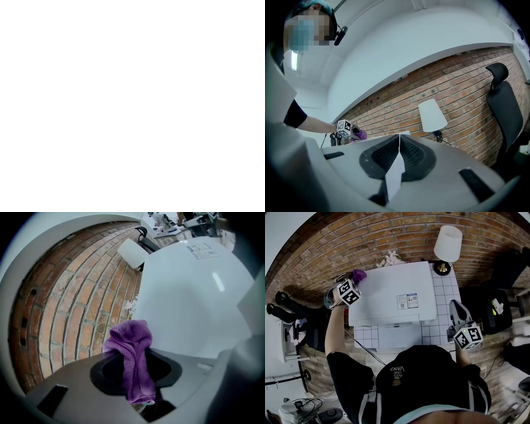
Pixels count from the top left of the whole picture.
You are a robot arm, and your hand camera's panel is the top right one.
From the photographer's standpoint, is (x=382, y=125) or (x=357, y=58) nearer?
(x=382, y=125)

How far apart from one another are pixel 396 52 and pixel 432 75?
14.76 inches

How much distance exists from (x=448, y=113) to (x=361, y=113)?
976 millimetres

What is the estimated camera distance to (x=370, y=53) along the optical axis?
64.4 centimetres

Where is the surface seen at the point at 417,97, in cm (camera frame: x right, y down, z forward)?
(15.9, -6.4, 51.2)

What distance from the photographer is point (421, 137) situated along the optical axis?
47.0 cm

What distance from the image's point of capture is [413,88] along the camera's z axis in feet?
1.740

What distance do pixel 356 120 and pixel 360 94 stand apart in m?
0.472

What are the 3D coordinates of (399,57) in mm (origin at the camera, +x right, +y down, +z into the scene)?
(6, -393, 453)

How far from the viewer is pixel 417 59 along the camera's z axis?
0.390m

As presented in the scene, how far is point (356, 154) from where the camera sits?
0.047 m

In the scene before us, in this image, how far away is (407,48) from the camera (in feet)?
1.408

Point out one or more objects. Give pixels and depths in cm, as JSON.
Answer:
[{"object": "cloth", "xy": [359, 134], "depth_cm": 40.6}]

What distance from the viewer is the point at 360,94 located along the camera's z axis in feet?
2.036

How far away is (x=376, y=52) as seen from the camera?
596 millimetres

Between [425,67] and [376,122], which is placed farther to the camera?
[376,122]

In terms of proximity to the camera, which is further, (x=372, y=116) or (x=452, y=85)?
(x=372, y=116)

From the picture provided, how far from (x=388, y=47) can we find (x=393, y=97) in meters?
0.541
